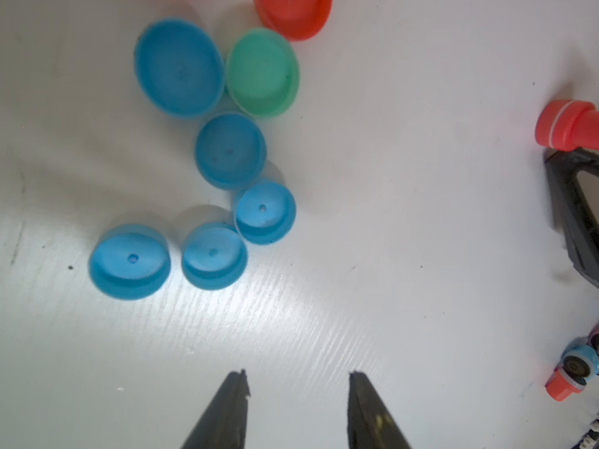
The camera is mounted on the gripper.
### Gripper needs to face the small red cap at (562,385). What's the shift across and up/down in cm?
right: 30.1 cm / down: 21.8 cm

